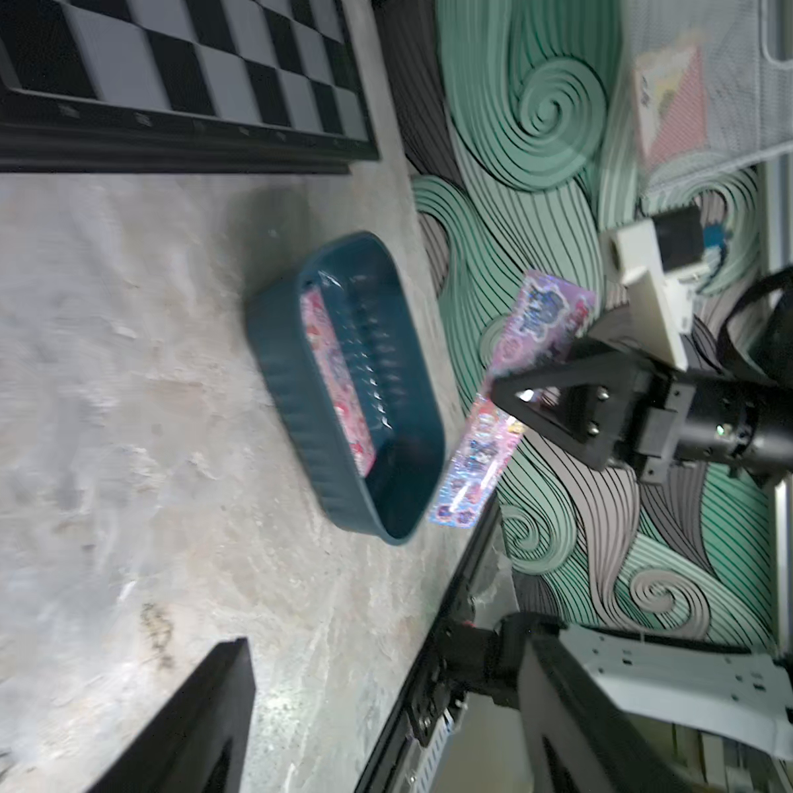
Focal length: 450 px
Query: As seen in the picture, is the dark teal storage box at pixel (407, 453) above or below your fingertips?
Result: Above.
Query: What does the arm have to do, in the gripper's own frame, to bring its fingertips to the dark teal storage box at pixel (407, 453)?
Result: 2.1 cm to the right, 17.7 cm down, 34.9 cm forward.
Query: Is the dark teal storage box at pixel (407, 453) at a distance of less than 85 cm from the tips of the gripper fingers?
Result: Yes.
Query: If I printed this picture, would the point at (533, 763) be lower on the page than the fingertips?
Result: Yes.
